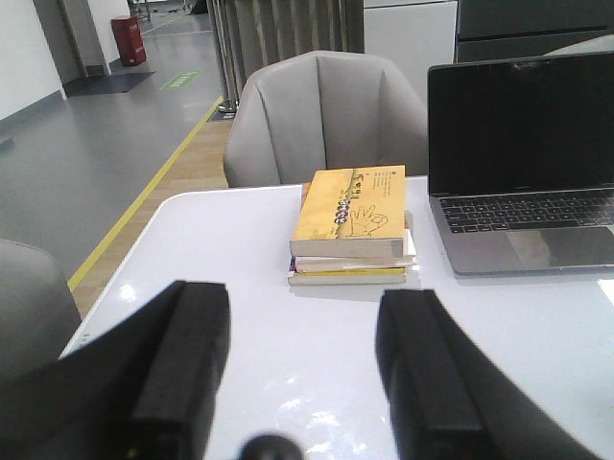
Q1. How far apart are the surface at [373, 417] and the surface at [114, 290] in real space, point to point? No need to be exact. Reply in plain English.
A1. 15 inches or so.

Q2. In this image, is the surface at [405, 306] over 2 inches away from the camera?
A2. Yes

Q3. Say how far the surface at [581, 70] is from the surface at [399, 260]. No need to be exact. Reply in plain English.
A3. My estimate is 16 inches.

